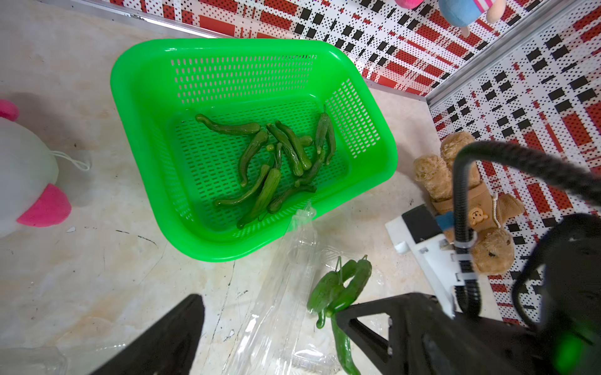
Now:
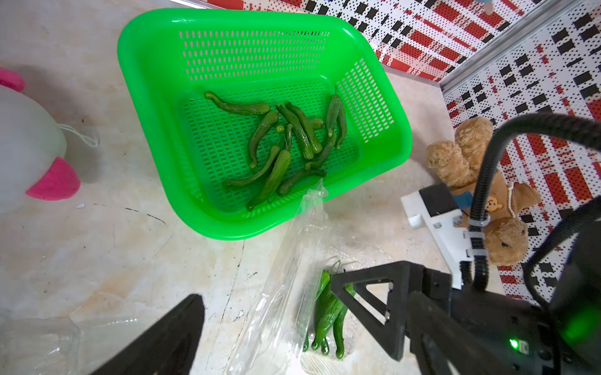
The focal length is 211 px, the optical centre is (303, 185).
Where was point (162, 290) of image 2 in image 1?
[152, 312]
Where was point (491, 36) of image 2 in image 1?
[471, 54]
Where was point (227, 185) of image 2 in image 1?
[217, 204]
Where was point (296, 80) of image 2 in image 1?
[286, 99]
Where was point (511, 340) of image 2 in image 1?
hidden
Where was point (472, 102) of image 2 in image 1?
[457, 115]
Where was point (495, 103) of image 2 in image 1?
[479, 117]
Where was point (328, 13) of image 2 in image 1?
[316, 35]
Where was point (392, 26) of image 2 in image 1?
[378, 46]
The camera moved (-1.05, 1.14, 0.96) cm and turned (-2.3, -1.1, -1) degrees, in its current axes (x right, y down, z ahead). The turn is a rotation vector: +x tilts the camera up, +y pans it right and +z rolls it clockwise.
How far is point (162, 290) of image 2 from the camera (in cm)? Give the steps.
Match in image 1: (152, 312)
Lens distortion: small, but non-square pixels can throw off triangulation
Depth by eye ≈ 25.1 cm
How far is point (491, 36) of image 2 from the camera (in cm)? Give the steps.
Match in image 1: (471, 54)
Lens distortion: small, but non-square pixels can throw off triangulation
Depth by eye ≈ 56.5 cm
